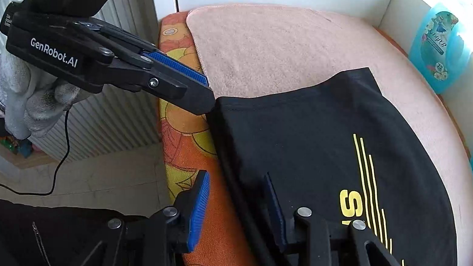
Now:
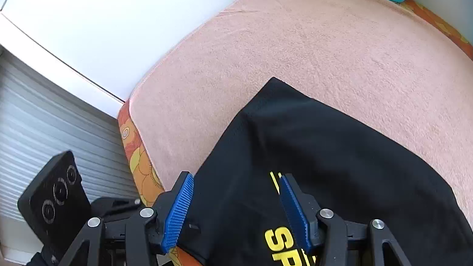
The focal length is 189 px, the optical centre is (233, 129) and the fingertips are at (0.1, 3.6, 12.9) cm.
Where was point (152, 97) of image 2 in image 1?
[222, 20]
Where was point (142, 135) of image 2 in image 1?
[198, 40]
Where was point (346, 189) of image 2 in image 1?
[406, 175]
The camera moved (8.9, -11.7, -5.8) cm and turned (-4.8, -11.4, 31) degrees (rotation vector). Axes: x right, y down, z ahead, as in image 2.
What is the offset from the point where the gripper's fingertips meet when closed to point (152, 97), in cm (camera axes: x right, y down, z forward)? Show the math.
Match in image 1: (222, 20)
Lens distortion: too large to triangulate
Estimated depth ≈ 31.5 cm
Right of the camera ≈ -14.8 cm
Down from the camera ≈ -5.8 cm
From the fingertips = (right, down, depth) − fingertips = (-14.8, -5.8, 31.5) − (0.1, 3.6, 12.9) = (-14.9, -9.4, 18.6) cm
Would the fingertips close on that exact spot? no
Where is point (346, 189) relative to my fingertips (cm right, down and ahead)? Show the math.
Match in image 1: (406, 175)
Lens distortion: too large to triangulate
Estimated depth ≈ 14.2 cm
Right of the camera ≈ 10.2 cm
Down from the camera ≈ 5.5 cm
From the fingertips = (right, down, depth) − fingertips = (10.2, 5.5, 14.2) − (0.1, 3.6, 12.9) = (10.1, 1.9, 1.3) cm
Would the fingertips close on that exact spot? no
